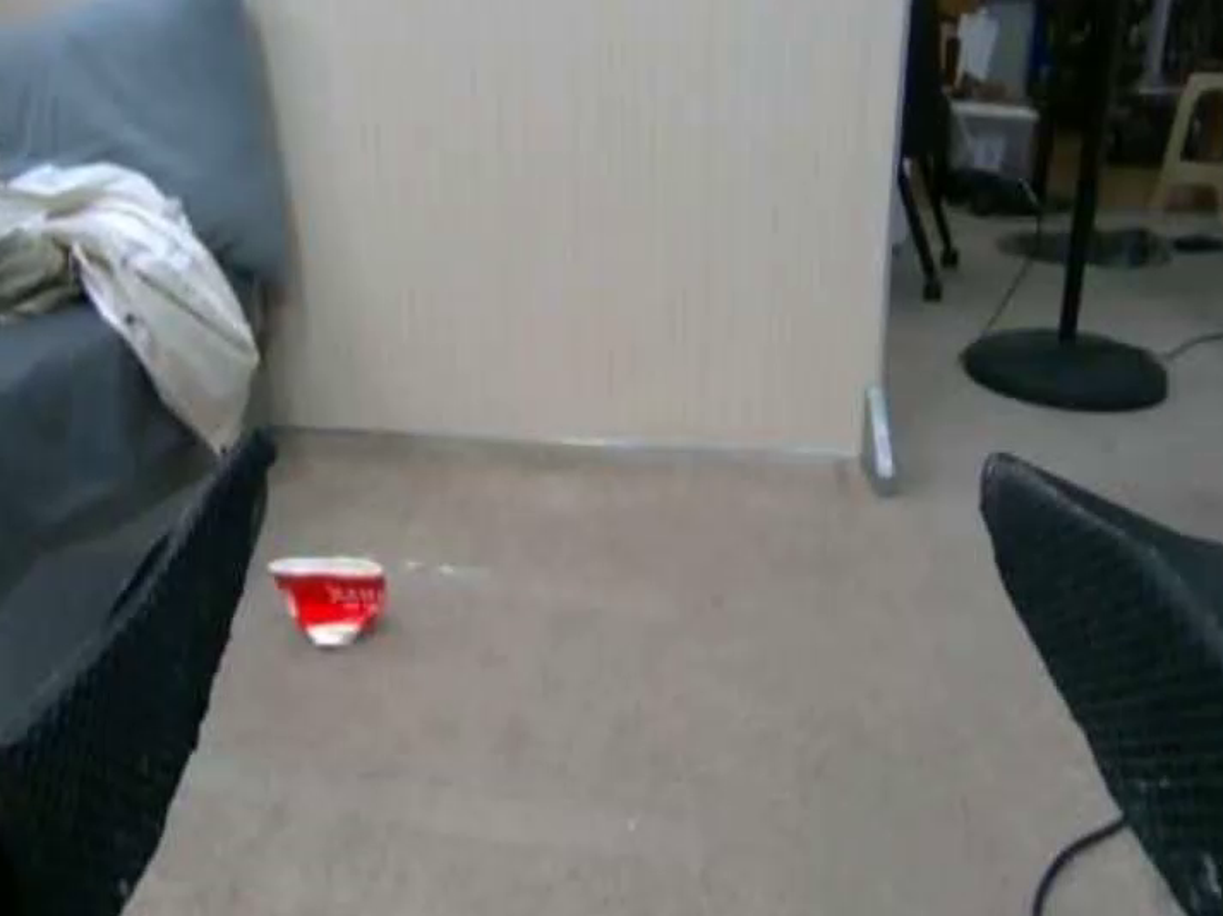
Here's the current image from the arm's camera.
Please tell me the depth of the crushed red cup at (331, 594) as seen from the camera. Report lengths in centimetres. Close to 109.9 centimetres.
